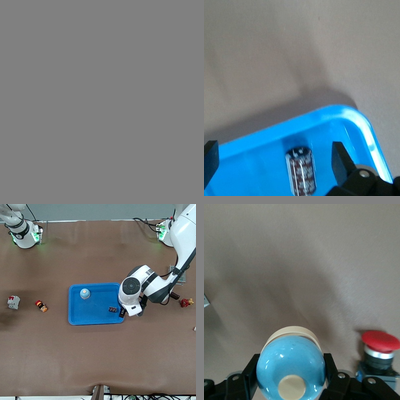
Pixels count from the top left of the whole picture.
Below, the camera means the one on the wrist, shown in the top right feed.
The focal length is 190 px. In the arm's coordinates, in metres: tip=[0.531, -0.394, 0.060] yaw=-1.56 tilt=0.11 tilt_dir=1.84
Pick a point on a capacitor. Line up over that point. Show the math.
Capacitor: at (301, 171)
Going straight down, the gripper lands at: (280, 136)
Offset right in the image ≈ 0.021 m
Offset up in the image ≈ -0.040 m
Image right, in the arm's axes = (cos(yaw), sin(yaw)) = (cos(-1.56), sin(-1.56)) = (0.011, -1.000)
Image up, in the arm's axes = (-sin(yaw), cos(yaw)) = (1.000, 0.011)
Move = offset right × image right + offset up × image up = 0.021 × (0.011, -1.000) + (-0.040) × (1.000, 0.011) = (-0.040, -0.021) m
Goal = tip + move = (0.531, -0.394) + (-0.040, -0.021) = (0.491, -0.415) m
Distance to move = √((-0.040)² + (-0.021)²) = 0.045 m
Lined up already (within 0.02 m)? 0.045 ≥ 0.02, so no
